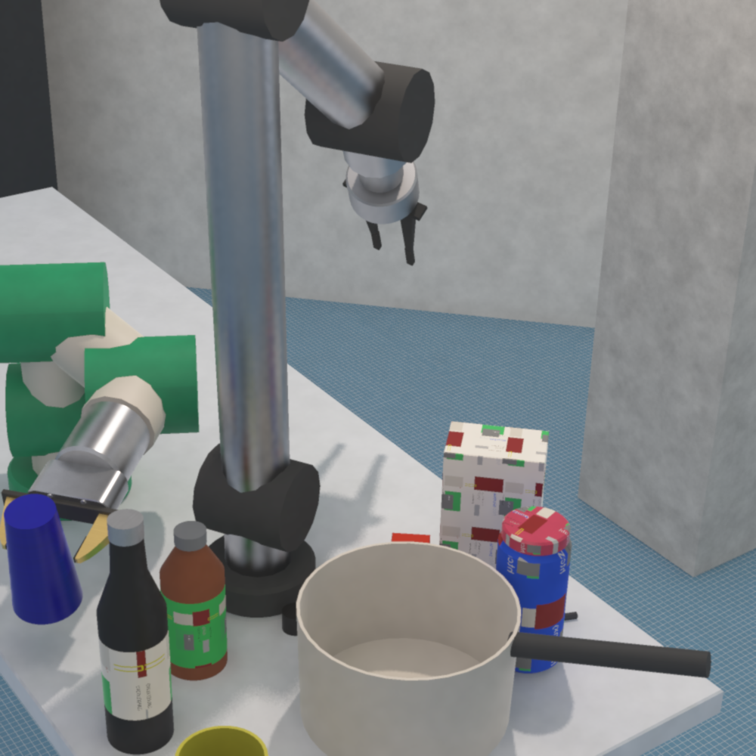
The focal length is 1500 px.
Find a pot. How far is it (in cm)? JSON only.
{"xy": [429, 635], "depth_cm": 146.5}
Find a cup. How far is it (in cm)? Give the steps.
Location: (39, 562)
Endpoints: (16, 498), (55, 622)
Size in pixels = √((55 − 16)² + (622 − 498)²) = 130 px
Actual size ≈ 12.5 cm
Depth = focal length × actual size / size in pixels = 1500 × 12.5 / 130 = 144.2 cm
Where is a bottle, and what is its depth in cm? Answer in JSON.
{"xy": [194, 605], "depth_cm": 137.3}
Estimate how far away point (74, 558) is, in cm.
136.2
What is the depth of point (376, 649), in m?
1.454
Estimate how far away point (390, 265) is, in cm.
371.9
